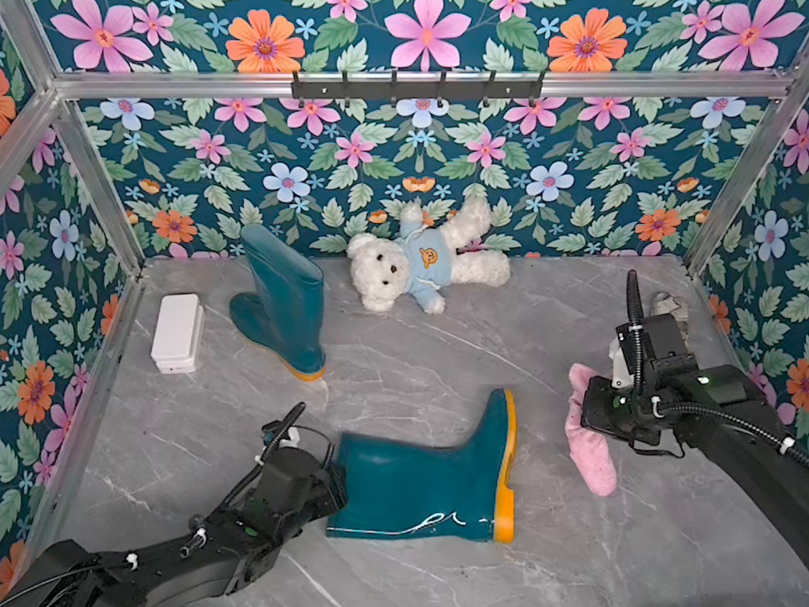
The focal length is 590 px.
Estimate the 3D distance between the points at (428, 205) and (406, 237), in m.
0.087
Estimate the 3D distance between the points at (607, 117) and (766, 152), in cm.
29.1
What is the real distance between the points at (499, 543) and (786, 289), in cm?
66.1
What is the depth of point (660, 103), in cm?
99.8
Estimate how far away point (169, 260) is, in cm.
126.3
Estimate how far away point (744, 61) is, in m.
0.937
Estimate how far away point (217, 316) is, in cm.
113.1
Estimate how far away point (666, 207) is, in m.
1.166
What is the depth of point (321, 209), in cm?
116.9
